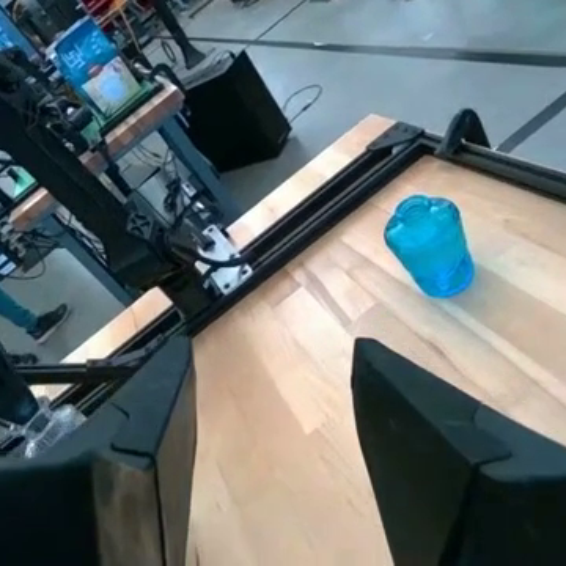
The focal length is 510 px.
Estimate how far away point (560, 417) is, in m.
0.369
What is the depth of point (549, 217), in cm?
49.6
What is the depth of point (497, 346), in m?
0.436
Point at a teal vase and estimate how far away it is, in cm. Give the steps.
Location: (431, 244)
Opposite edges: (413, 194), (441, 297)
Apparent size = sqrt((441 - 413)^2 + (297 - 194)^2) = 107 px
Physical size ≈ 10.6 cm
Depth = focal length * physical size / apparent size = 510 * 10.6 / 107 = 50.5 cm
